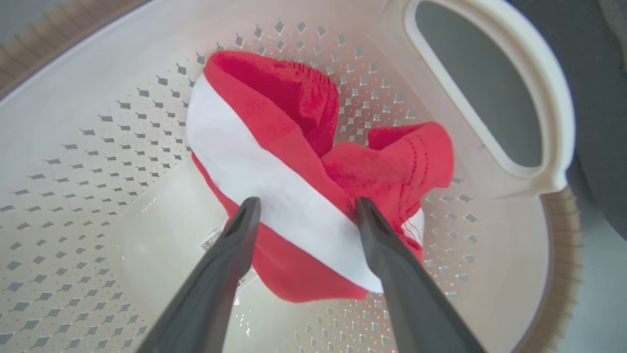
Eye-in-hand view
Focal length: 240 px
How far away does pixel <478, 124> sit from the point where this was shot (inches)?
~5 inches
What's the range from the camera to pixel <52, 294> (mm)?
~164 millimeters
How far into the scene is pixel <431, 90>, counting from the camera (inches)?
~5 inches
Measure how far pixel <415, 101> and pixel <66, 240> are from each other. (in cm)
~28 centimeters
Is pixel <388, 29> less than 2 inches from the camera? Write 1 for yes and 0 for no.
0
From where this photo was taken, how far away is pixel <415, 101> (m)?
~0.14 meters
